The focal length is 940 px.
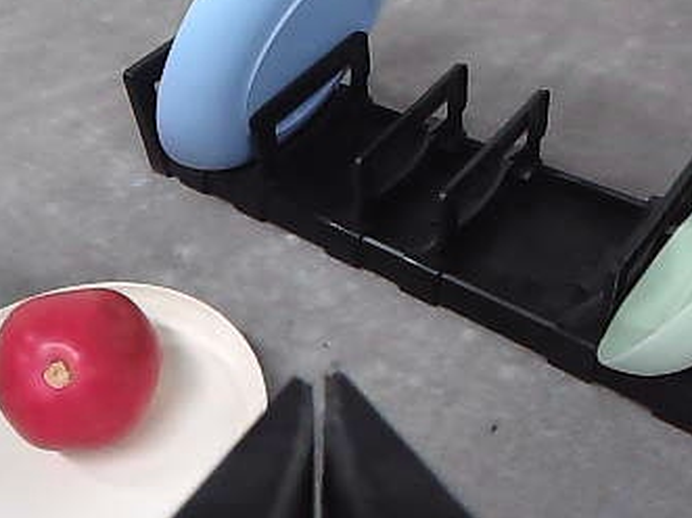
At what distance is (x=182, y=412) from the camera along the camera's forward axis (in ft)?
1.588

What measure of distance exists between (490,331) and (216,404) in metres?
0.146

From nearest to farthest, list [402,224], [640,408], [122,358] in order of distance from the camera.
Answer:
[122,358], [640,408], [402,224]

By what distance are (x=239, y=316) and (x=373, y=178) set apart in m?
0.107

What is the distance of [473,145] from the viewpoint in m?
0.584

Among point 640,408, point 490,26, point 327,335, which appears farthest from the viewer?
point 490,26

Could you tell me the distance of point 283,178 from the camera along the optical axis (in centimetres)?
57.3

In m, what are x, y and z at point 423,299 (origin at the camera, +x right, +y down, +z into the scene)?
(0.042, 0.022, 0.519)

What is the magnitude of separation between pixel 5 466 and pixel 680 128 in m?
0.439

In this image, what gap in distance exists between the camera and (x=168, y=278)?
552 mm

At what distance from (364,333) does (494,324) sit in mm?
68

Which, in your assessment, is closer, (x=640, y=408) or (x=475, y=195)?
(x=640, y=408)

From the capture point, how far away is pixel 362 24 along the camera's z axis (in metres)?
0.582

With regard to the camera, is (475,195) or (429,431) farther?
(475,195)

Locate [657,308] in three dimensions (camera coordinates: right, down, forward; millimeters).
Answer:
(151, 23, 469)

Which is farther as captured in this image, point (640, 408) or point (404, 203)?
point (404, 203)

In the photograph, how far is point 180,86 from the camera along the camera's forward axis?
1.577ft

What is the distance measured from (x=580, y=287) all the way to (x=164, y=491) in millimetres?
235

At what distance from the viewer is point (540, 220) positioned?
0.542 meters

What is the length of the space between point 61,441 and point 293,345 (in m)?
0.130

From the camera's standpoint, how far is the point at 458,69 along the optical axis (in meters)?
0.543

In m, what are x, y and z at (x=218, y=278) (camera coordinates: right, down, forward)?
(-0.074, 0.011, 0.548)

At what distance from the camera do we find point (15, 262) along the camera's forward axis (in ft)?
1.890
